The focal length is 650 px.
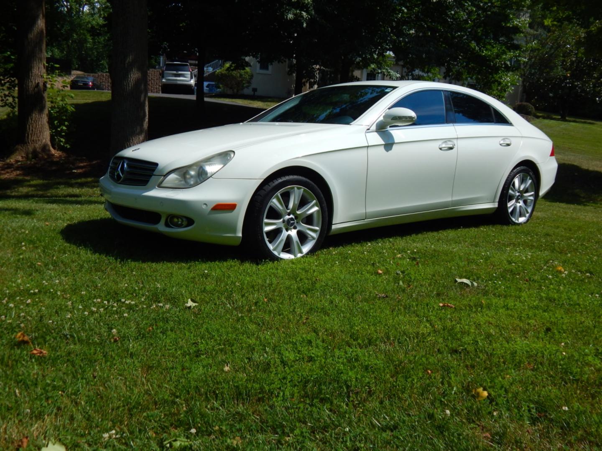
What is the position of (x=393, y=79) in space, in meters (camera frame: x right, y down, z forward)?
(2.73, -4.34, 19.23)

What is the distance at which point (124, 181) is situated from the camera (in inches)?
216

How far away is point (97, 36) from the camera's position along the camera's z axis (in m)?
23.3

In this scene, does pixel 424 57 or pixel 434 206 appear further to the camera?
pixel 424 57

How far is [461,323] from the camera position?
3939mm

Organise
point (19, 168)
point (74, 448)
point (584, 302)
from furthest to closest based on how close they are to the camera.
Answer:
point (19, 168) > point (584, 302) > point (74, 448)

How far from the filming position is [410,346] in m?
3.56

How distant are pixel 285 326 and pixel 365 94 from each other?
3.43 meters

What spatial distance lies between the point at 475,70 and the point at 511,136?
42.7ft

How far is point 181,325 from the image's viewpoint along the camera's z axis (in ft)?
12.3

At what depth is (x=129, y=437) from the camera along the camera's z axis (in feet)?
8.59

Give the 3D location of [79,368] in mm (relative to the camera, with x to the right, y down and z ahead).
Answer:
(-1076, 695, 3152)

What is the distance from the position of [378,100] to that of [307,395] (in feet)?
13.0

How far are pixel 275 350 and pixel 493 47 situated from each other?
1727 cm

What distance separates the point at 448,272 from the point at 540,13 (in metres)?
19.0

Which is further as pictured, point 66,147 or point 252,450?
point 66,147

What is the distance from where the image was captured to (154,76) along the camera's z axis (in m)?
48.3

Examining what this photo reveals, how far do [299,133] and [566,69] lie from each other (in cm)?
4536

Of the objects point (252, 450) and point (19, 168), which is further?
point (19, 168)

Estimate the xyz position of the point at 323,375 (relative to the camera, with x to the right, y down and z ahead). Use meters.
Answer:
(0.11, 0.73, 3.17)

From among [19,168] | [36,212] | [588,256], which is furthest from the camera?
[19,168]

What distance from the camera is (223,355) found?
11.1ft

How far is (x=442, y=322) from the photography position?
13.0 ft
